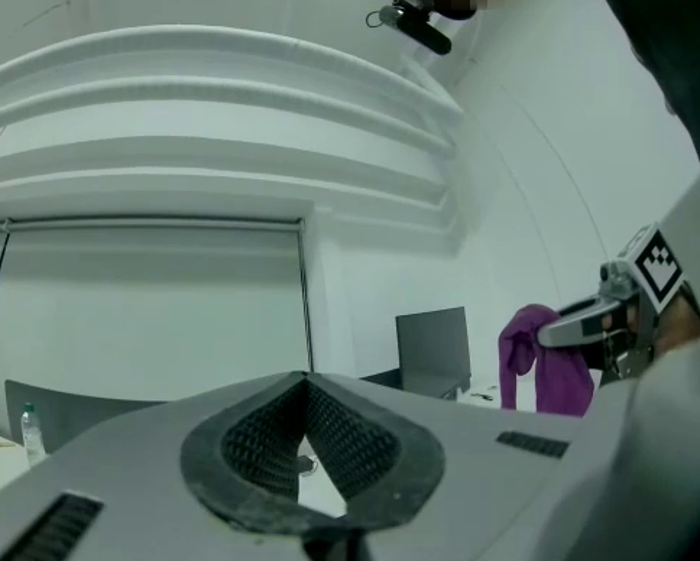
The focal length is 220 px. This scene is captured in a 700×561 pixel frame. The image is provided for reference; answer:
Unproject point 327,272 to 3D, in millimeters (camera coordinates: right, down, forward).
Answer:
(-93, -33, 914)

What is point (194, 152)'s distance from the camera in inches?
27.99

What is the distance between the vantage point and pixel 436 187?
4.584 ft

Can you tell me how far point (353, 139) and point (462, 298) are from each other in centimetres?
117.1

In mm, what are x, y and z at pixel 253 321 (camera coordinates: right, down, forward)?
(-418, 188, 892)

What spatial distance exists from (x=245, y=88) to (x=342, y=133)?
0.62 metres

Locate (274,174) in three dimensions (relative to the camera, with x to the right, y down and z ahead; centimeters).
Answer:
(-34.8, -51.0, 92.2)

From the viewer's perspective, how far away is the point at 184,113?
2.102 ft

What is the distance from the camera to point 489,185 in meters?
1.26

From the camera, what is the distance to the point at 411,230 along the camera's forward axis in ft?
4.24

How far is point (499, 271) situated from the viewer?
1.25 metres

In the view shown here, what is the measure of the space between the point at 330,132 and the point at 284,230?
0.59 meters

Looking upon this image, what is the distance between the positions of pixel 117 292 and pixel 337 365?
98.6 centimetres

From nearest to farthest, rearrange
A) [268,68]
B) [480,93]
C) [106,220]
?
[106,220] → [268,68] → [480,93]

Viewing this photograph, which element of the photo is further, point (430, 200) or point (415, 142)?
point (430, 200)

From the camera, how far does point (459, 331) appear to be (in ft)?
3.35

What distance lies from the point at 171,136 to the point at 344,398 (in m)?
1.09

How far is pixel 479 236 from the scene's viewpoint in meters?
1.34

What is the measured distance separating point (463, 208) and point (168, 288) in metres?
1.77

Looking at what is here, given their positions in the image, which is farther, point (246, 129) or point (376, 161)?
point (376, 161)

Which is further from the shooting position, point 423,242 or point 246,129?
point 423,242

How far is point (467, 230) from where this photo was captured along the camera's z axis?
4.573 feet

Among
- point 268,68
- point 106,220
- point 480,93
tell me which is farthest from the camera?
point 480,93
